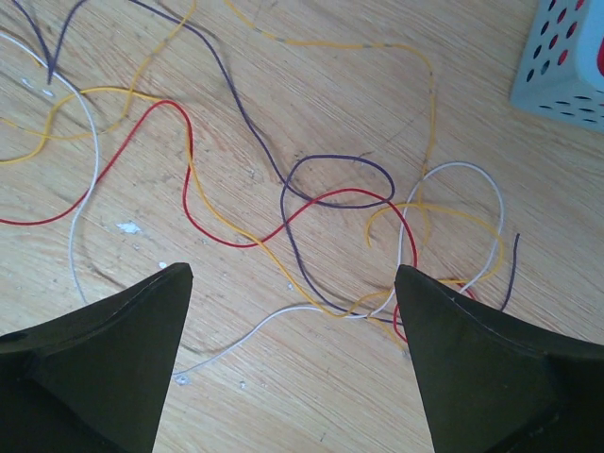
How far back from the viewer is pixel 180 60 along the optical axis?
0.816 ft

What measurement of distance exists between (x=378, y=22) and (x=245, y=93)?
102 millimetres

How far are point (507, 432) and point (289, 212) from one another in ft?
0.661

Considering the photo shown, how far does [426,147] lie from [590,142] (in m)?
0.116

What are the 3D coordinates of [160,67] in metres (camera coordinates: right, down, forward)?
(-0.100, -0.109, 0.249)

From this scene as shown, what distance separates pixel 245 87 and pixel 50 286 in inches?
7.90

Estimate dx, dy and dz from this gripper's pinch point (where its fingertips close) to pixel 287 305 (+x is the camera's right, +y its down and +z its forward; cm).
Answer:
(-0.9, 3.8, 11.9)

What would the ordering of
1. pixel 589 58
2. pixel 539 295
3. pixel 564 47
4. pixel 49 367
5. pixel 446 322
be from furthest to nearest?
pixel 539 295 → pixel 564 47 → pixel 589 58 → pixel 446 322 → pixel 49 367

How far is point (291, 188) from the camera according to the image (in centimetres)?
25.9

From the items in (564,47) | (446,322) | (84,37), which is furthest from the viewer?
(84,37)

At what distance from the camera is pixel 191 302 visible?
267 mm

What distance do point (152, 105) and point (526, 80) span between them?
0.790ft

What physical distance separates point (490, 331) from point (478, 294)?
20.6cm

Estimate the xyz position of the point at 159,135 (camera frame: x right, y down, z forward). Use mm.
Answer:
(-102, -64, 254)

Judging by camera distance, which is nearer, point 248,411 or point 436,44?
point 436,44

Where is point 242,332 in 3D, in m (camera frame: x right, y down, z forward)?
(-0.048, 0.076, 0.270)

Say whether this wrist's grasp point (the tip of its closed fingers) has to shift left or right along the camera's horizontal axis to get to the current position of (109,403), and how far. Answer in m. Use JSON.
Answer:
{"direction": "left", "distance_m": 0.041}

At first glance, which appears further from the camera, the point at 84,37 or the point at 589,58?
the point at 84,37

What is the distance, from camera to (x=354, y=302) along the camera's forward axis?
0.879 feet

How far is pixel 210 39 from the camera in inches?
9.74

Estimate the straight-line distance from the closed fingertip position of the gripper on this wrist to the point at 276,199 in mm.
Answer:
118

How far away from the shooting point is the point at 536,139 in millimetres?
257

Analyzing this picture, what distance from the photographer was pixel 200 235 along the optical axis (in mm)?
262

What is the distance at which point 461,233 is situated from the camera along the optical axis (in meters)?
0.264

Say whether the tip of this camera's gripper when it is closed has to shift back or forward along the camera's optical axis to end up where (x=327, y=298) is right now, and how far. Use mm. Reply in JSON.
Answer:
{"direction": "forward", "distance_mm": 119}

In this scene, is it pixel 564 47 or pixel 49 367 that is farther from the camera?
pixel 564 47

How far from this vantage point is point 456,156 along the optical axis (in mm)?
258
